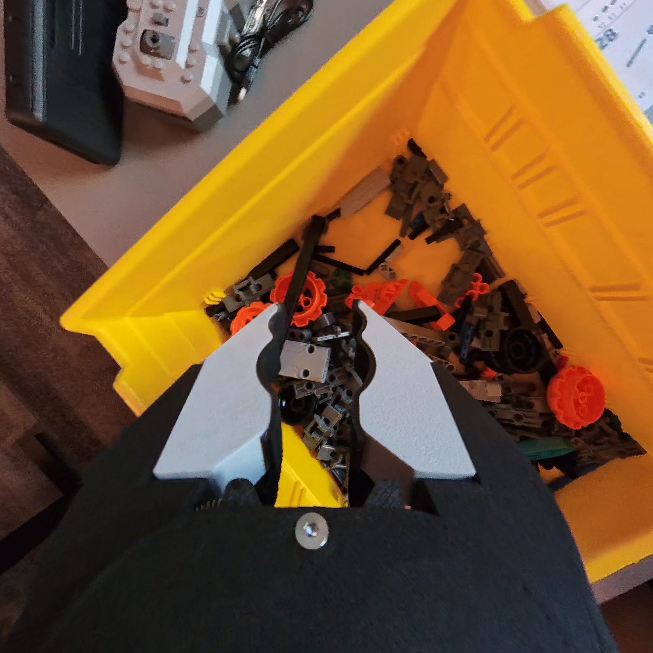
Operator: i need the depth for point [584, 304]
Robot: About 16.0 cm.
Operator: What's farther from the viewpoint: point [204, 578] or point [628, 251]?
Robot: Point [628, 251].
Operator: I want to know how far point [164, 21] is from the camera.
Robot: About 16.1 cm.
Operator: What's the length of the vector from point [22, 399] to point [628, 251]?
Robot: About 158.8 cm.
